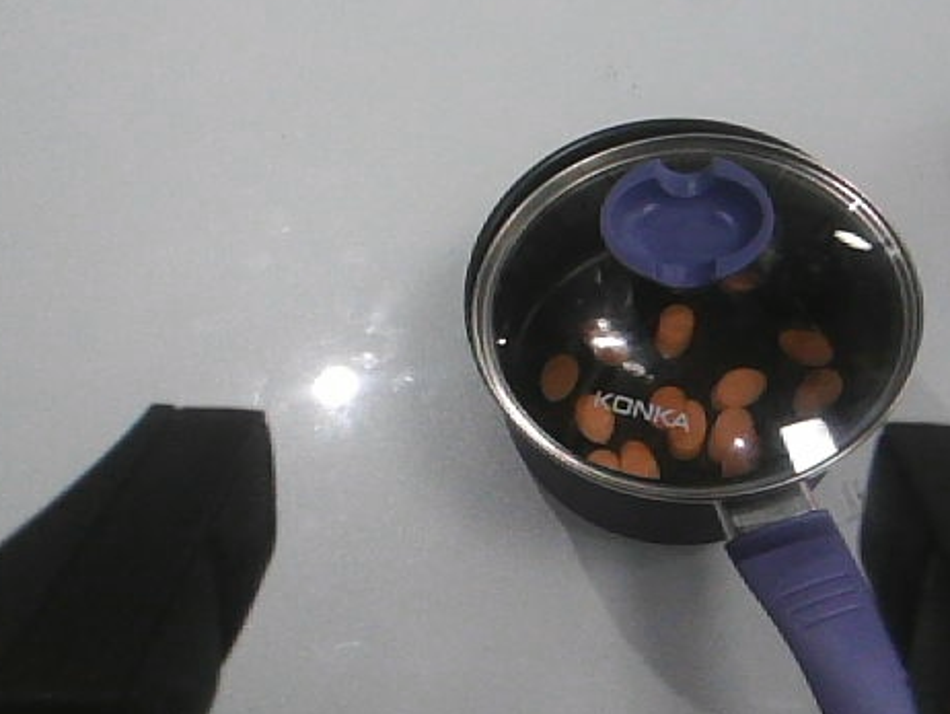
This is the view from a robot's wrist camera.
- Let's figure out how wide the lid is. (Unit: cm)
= 17.1
